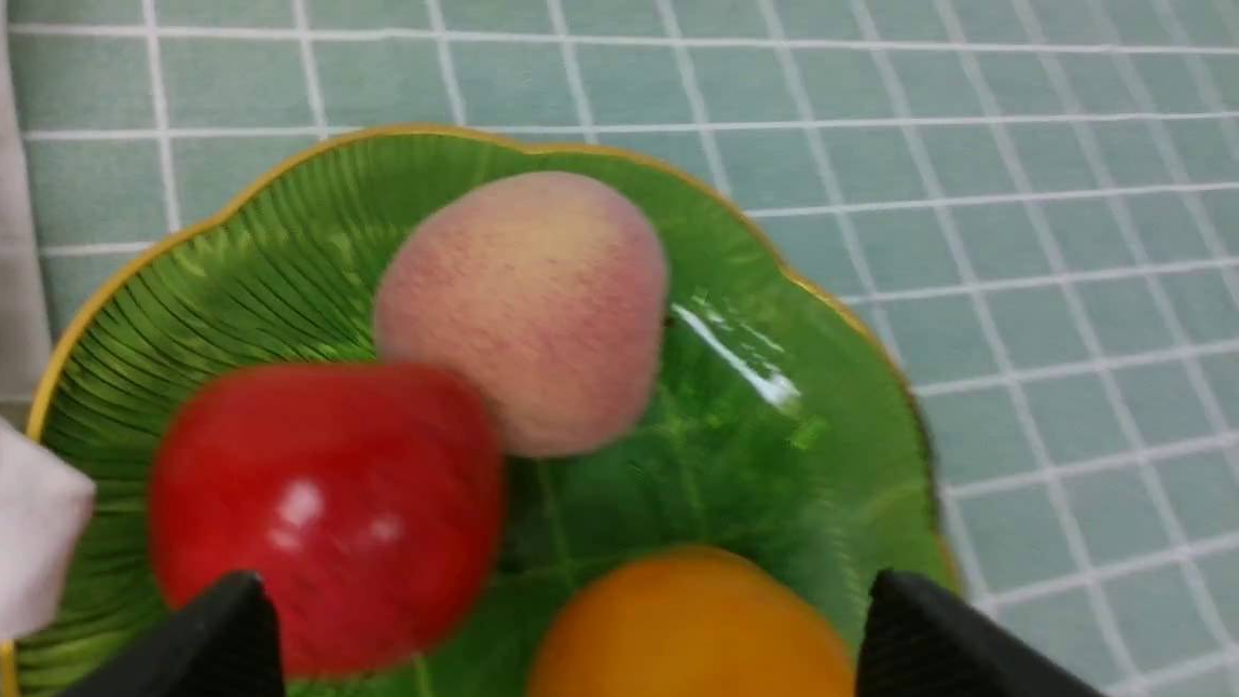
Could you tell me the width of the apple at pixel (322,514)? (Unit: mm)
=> I'd say 73 mm.
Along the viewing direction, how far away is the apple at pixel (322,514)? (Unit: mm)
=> Close to 191 mm.
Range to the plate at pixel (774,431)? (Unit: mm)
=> I'd say 309 mm.
